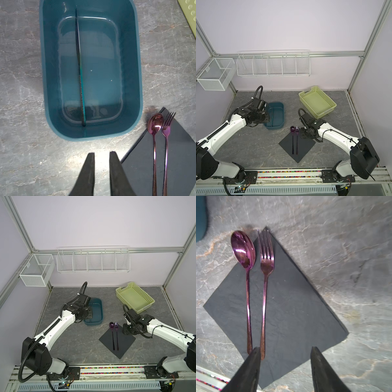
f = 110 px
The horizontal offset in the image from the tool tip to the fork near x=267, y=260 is 2.7cm to the left.
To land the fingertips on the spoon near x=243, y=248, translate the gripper 6.2cm to the left, 6.5cm up and 11.3cm forward.
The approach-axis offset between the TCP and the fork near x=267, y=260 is 11.4cm.
